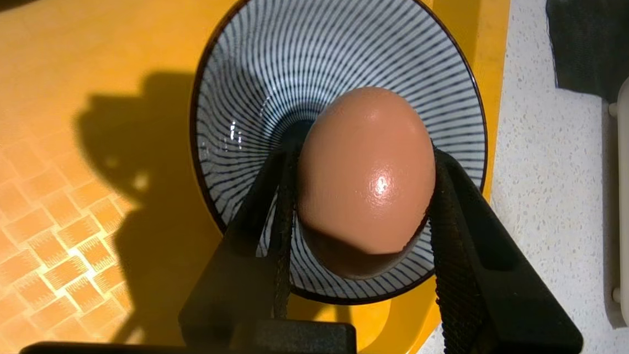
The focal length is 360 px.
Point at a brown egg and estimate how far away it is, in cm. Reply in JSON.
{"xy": [366, 173], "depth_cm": 10.1}
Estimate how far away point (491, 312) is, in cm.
7.1
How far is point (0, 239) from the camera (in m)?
0.122
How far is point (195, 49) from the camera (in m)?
0.157
